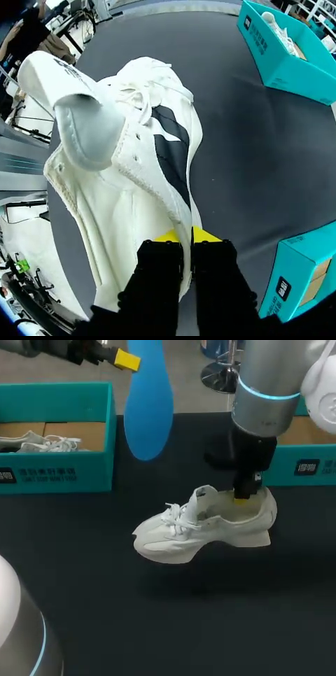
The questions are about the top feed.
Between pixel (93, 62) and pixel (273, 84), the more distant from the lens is pixel (93, 62).
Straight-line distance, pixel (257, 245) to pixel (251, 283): 4.7 inches.
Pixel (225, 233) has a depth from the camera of 10.5 inches.
